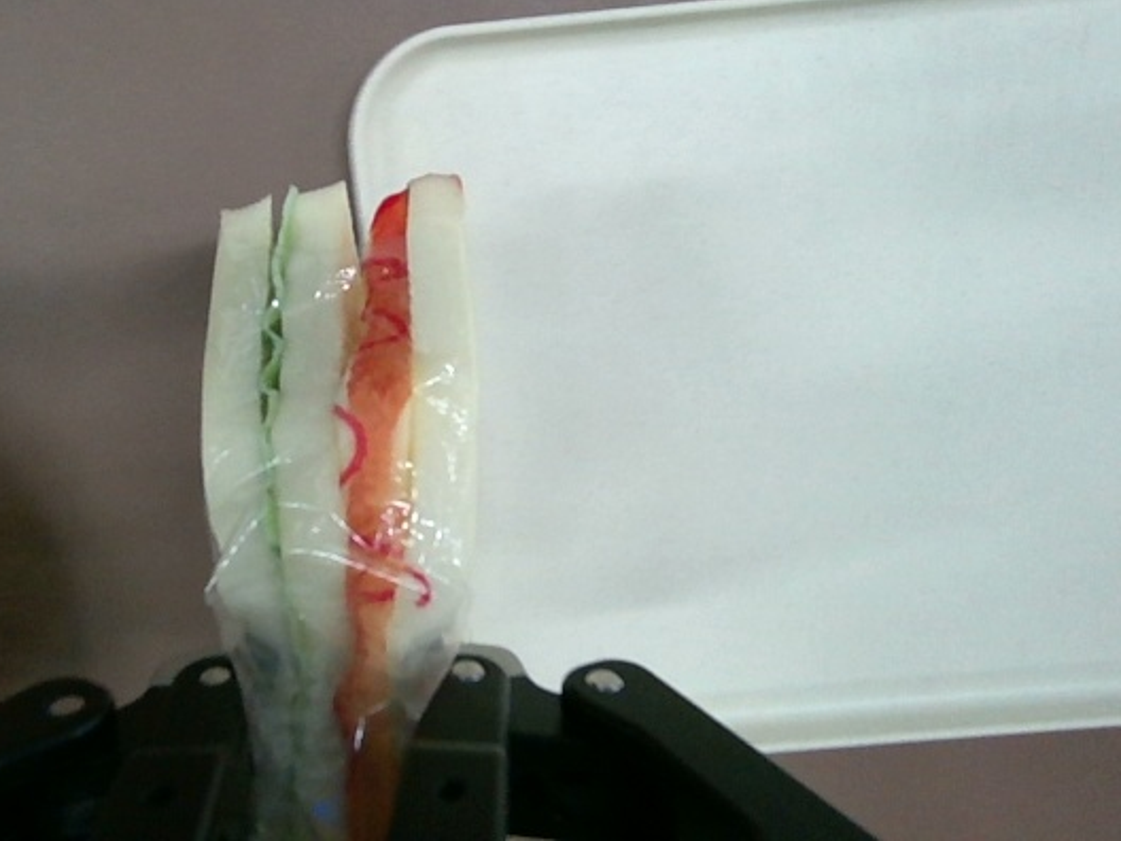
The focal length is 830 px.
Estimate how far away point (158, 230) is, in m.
0.278
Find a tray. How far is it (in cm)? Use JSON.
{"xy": [797, 236], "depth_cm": 27.3}
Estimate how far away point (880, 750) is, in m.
0.323
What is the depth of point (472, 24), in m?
0.257
